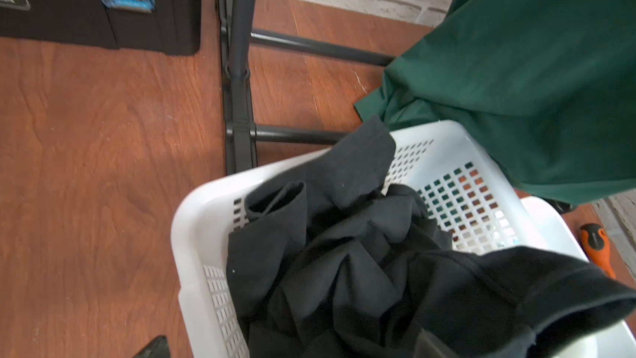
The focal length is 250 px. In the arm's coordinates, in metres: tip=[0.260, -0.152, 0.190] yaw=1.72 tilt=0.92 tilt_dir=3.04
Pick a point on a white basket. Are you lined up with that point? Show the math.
White basket: pixel (442, 163)
Spot straight below the gripper: (245, 329)
Offset right in the picture ≈ 0.233 m
Offset up in the picture ≈ 0.177 m
Picture right, in the arm's axes = (cos(yaw), sin(yaw)) = (cos(1.72), sin(1.72)) = (-0.149, 0.989)
Picture up, in the arm's axes = (-sin(yaw), cos(yaw)) = (-0.989, -0.149)
Move = offset right · picture right + offset up · picture up = 0.233 · (-0.149, 0.989) + 0.177 · (-0.989, -0.149) = (-0.210, 0.204) m
Goal = tip + move = (0.260, -0.152) + (-0.210, 0.204) = (0.050, 0.052) m
Length of the move = √((-0.210)² + 0.204²) = 0.293 m
Lined up (within 0.02 m)? 0.293 ≥ 0.02, so no
